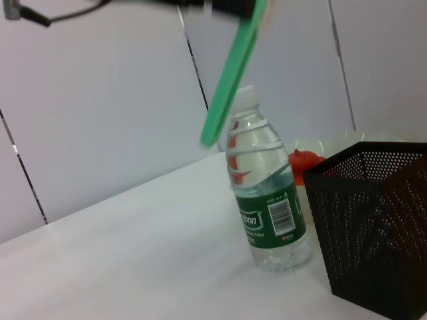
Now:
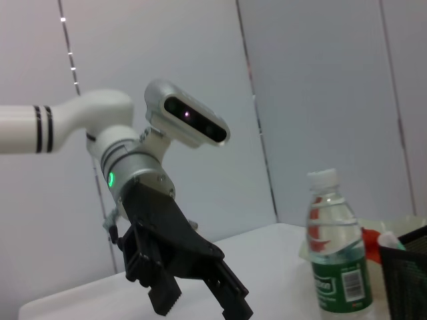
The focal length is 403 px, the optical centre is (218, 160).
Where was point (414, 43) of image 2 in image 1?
out of view
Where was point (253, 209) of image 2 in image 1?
[192, 141]
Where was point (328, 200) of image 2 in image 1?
[248, 123]
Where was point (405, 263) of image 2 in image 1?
[332, 189]
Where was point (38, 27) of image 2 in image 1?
out of view
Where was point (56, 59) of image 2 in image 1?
out of view
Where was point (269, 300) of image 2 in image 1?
[202, 238]
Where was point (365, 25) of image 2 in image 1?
out of view
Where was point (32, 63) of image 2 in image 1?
out of view
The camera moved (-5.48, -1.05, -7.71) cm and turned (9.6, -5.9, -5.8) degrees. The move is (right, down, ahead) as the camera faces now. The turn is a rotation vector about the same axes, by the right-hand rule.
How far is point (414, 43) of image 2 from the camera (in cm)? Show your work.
Match in image 1: out of view, so can't triangulate
Estimated depth: about 59.8 cm
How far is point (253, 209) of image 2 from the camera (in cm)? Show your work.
Match in image 1: (192, 141)
Lens distortion: small
With the camera's turn undone = (192, 141) rotated by (-9.6, 5.9, 5.8) degrees = (232, 208)
Parallax in x = 232 - 253 = -21 px
Pixels from centre = 232 - 218 = 14 px
Depth = (focal length * move right - pixels from centre * move ahead) / parallax = (403 * (-5.48) - 14 * (-7.71)) / (-21) = (-2208.44 - (-107.94)) / (-21) = -2100.5 / (-21) = 100.0 cm
